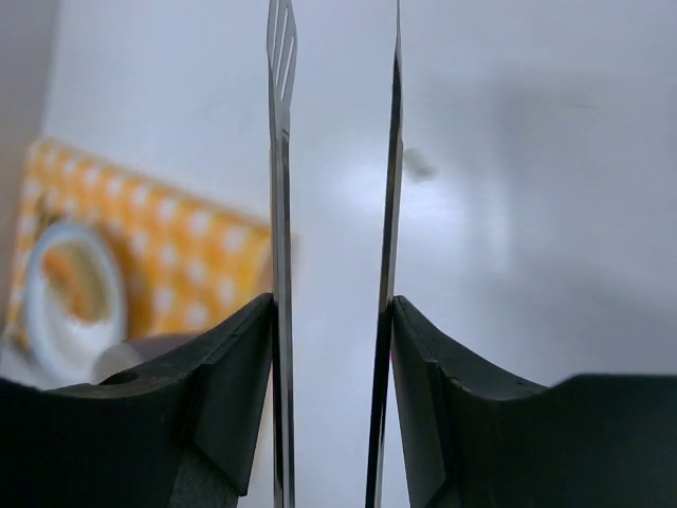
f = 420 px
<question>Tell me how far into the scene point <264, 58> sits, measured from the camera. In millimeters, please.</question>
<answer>about 384 millimeters</answer>
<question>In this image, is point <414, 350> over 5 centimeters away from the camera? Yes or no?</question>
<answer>yes</answer>
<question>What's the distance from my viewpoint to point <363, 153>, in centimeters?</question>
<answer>about 33.8 centimeters</answer>
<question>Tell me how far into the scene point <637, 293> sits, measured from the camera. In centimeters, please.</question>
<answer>about 25.1 centimeters</answer>
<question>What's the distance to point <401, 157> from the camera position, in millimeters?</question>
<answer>about 322 millimeters</answer>
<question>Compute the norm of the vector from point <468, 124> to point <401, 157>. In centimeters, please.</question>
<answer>about 5.4 centimeters</answer>
